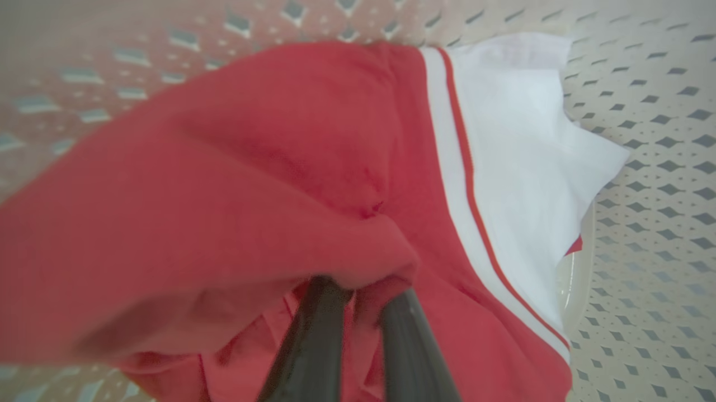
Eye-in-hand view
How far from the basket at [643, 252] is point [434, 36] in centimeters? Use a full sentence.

The straight-line distance between point [434, 36] and the basket at [643, 252] is 16.5 cm.

